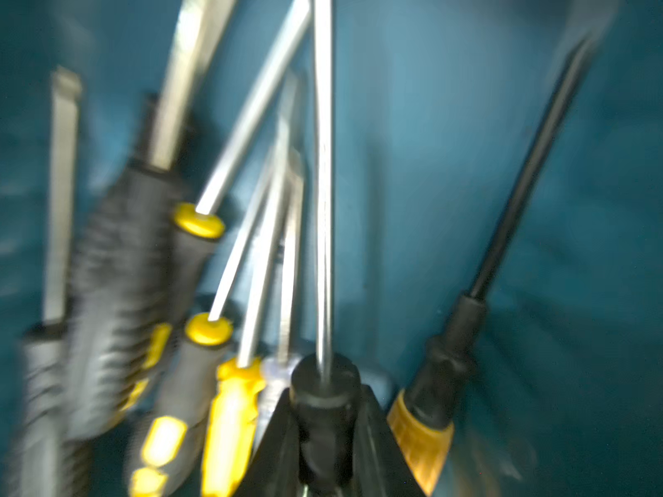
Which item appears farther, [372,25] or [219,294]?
[219,294]

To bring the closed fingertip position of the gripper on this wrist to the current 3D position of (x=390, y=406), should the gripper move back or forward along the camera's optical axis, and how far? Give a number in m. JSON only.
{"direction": "forward", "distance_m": 0.030}

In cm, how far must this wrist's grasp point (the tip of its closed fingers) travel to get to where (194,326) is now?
5.6

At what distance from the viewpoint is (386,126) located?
8.7 cm

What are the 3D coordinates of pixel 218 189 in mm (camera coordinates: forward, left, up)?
(88, 36, 18)

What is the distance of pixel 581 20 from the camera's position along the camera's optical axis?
7.5cm

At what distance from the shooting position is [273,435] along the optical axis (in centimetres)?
7.1

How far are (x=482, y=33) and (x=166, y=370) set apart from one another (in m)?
0.152

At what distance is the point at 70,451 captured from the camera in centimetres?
9.4

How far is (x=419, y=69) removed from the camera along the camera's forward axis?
8.3cm

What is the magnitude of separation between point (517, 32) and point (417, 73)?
2.8 centimetres

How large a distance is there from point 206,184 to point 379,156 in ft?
0.183

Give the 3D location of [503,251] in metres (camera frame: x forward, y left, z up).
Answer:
(0.093, -0.056, -0.001)

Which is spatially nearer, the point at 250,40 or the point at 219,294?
the point at 250,40

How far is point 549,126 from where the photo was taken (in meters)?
0.081

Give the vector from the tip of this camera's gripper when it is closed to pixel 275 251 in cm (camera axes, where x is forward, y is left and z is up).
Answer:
(0.7, 1.8, 4.9)

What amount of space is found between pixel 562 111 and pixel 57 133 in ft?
0.473

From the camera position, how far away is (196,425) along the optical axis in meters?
0.112

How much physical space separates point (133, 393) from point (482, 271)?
0.128 meters

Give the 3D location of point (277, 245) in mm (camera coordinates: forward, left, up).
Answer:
(101, 20, 1)

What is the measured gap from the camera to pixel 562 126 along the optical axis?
80mm

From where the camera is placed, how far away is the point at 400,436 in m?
0.110

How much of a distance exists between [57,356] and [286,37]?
0.116 meters

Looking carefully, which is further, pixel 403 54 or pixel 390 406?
pixel 390 406

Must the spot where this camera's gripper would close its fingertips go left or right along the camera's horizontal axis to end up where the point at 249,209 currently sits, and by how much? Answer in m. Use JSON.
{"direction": "left", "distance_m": 0.026}
